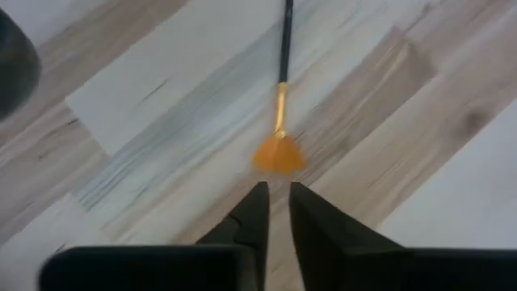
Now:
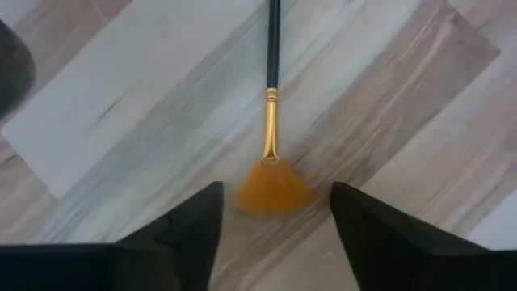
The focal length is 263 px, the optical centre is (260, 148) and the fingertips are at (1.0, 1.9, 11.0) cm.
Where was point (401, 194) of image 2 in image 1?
[368, 165]
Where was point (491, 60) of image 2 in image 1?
[432, 77]
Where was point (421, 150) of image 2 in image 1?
[382, 135]
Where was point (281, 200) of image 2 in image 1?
[286, 164]
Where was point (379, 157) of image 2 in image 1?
[354, 138]
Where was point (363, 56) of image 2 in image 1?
[347, 66]
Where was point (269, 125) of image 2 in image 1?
[279, 109]
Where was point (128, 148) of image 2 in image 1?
[171, 119]
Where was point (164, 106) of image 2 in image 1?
[200, 90]
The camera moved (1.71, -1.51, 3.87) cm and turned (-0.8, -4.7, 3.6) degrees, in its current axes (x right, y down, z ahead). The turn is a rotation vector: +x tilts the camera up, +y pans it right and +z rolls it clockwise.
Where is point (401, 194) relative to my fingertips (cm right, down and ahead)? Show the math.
Same point in image 1: (368, 165)
Lens distortion: small
Corrected for the turn = (368, 165) rotated by (0.8, 4.7, -3.6) degrees = (395, 154)
Parallax in y = 154 - 194 = -40 px
Pixels from centre = 154 - 148 = 6 px
Depth = (focal length · move down - pixels from centre · move ahead) / parallax = (263 · (-1.51) - 6 · 3.87) / (-40) = (-397.13 - 23.22) / (-40) = -420.35 / (-40) = 10.5 cm
Right of the camera = (x - centre x) · depth / focal length = (401 - 260) · 10.5 / 263 = 5.6 cm
Down from the camera = (y - centre y) · depth / focal length = (194 - 148) · 10.5 / 263 = 1.8 cm
Offset = (right, down, depth) - fingertips = (5.6, 1.8, 10.5) - (1.0, 1.9, 11.0) = (4.6, -0.1, -0.5) cm
Is that point where the fingertips would close? maybe
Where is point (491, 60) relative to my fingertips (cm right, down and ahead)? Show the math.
Same point in image 1: (432, 77)
Lens distortion: small
Corrected for the turn = (432, 77) rotated by (0.8, 4.7, -3.6) degrees = (460, 57)
Parallax in x = 460 - 491 = -31 px
Pixels from centre = 460 - 260 = 200 px
Depth = (focal length · move right - pixels from centre · move ahead) / parallax = (263 · 1.71 - 200 · 3.87) / (-31) = (449.73 - 774) / (-31) = -324.27 / (-31) = 10.5 cm
Right of the camera ≈ 9.4 cm
Down from the camera ≈ -3.6 cm
Offset = (right, down, depth) - fingertips = (9.4, -3.6, 10.5) - (1.0, 1.9, 11.0) = (8.4, -5.5, -0.5) cm
Is that point where the fingertips would close? no
